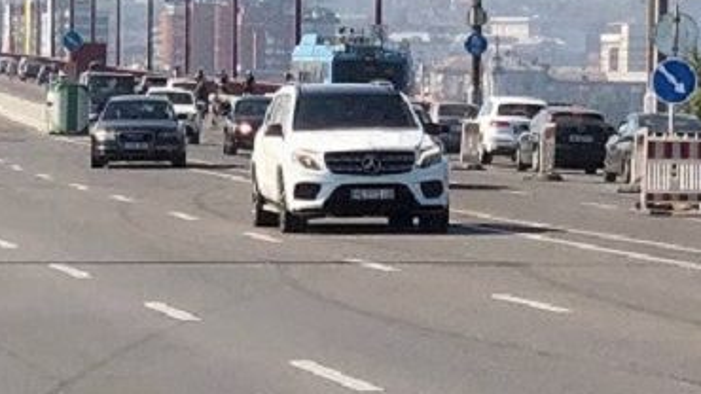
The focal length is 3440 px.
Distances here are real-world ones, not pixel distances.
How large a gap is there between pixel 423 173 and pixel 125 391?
2026cm

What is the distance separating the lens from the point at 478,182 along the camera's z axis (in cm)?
6170

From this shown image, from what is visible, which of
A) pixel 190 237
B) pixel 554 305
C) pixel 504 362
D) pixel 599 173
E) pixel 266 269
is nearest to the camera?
pixel 504 362

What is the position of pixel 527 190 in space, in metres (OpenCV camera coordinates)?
(2.97, -0.11, 57.73)

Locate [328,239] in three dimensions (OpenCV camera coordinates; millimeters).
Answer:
(-242, 474, 38251)

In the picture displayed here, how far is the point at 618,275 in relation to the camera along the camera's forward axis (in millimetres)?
31006

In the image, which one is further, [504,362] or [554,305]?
[554,305]

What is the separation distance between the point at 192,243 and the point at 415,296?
30.6 feet

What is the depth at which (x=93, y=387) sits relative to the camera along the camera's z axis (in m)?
19.8

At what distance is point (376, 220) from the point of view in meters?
43.3

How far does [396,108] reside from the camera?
41163 mm

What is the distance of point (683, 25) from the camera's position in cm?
5554

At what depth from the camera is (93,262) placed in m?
33.1

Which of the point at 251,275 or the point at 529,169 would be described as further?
the point at 529,169

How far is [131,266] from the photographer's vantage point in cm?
3245

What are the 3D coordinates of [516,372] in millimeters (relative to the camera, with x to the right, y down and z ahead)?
(990, 1046, 20546)

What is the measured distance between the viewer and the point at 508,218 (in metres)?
44.2

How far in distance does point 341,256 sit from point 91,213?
36.0ft

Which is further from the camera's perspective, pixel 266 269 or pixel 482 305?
pixel 266 269

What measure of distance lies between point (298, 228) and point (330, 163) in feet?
3.47

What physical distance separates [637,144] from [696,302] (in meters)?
26.7

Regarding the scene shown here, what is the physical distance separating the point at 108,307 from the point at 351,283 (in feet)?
12.1

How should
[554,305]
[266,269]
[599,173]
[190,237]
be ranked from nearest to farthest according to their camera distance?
1. [554,305]
2. [266,269]
3. [190,237]
4. [599,173]
